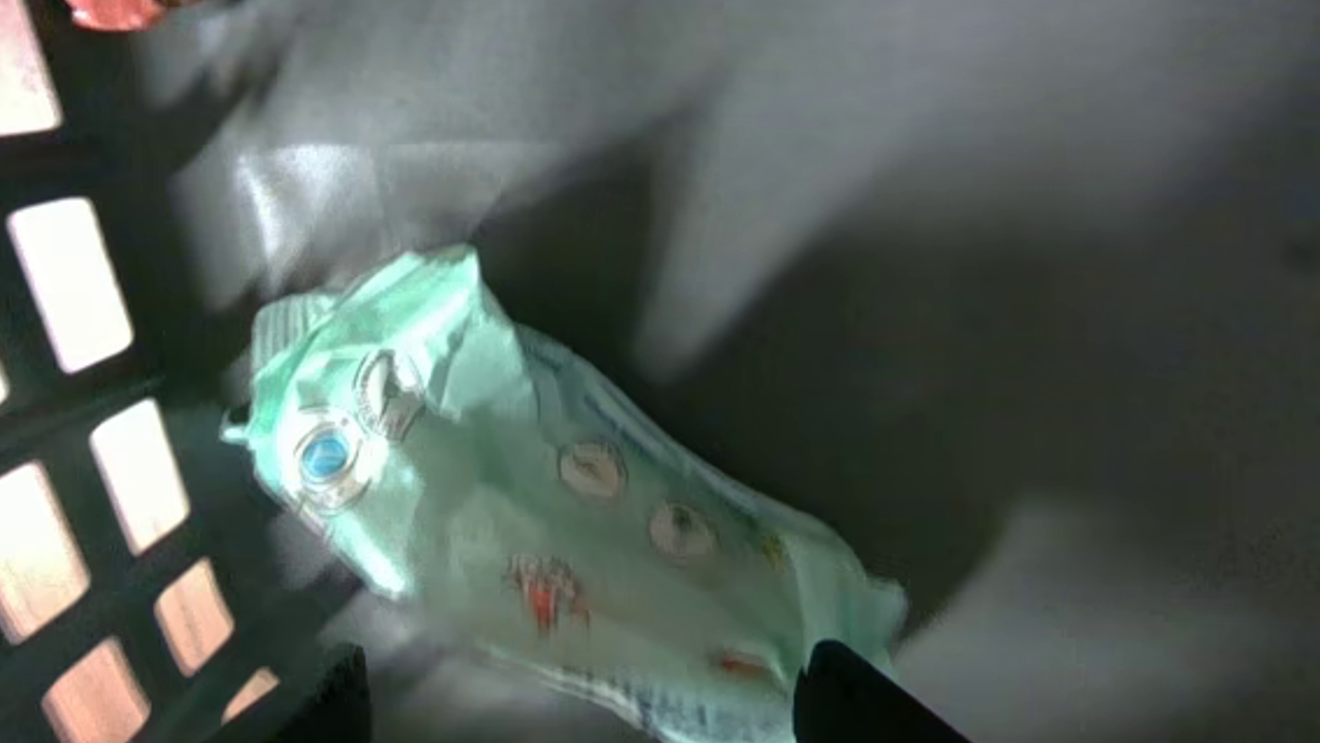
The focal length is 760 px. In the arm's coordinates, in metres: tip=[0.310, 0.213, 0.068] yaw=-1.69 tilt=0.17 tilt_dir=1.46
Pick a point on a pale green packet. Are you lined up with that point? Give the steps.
Pale green packet: pixel (485, 476)
Spot straight below the gripper: (583, 642)
Error right in the image ≈ -0.016 m
Error up in the image ≈ 0.017 m
Image right, in the arm's axes = (cos(yaw), sin(yaw)) = (cos(-1.69), sin(-1.69)) = (-0.119, -0.993)
Image up, in the arm's axes = (-sin(yaw), cos(yaw)) = (0.993, -0.119)
Move = error right * image right + error up * image up = -0.016 * (-0.119, -0.993) + 0.017 * (0.993, -0.119) = (0.019, 0.014) m
Target = tip + move = (0.310, 0.213) + (0.019, 0.014) = (0.329, 0.227) m
Distance to move = sqrt(0.019^2 + 0.014^2) = 0.024 m
Lined up (within 0.02 m)? 0.024 >= 0.02, so no
